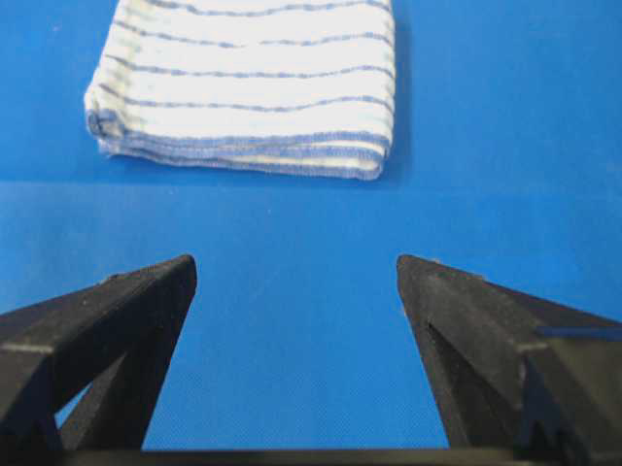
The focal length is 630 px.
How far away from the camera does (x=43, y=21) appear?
1.377ft

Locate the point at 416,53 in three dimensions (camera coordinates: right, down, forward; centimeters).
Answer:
(7.2, -12.3, 41.3)

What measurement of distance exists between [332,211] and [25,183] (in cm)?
17.2

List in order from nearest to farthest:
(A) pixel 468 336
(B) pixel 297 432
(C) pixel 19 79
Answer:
1. (A) pixel 468 336
2. (B) pixel 297 432
3. (C) pixel 19 79

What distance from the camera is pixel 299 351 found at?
0.31 m

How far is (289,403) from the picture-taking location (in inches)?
11.63

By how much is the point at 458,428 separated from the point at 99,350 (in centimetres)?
7.0

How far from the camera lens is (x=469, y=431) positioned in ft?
0.39

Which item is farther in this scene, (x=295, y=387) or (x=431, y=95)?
(x=431, y=95)

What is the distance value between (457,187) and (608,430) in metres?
0.30

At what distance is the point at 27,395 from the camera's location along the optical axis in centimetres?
7.6

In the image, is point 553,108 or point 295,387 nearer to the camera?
point 295,387

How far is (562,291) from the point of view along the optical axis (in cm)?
32.8

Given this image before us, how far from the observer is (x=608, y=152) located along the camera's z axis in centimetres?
37.7

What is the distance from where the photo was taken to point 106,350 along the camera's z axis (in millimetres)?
101

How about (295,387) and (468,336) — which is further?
(295,387)

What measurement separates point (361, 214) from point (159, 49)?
169 millimetres

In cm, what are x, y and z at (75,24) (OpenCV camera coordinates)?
(-15.4, -14.4, 41.8)

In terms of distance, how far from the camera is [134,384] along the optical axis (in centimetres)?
12.6

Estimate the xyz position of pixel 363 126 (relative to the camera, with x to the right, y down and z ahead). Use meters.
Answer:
(0.032, -0.065, 0.355)

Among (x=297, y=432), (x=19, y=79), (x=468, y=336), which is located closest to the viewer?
(x=468, y=336)

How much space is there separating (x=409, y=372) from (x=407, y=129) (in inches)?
5.98
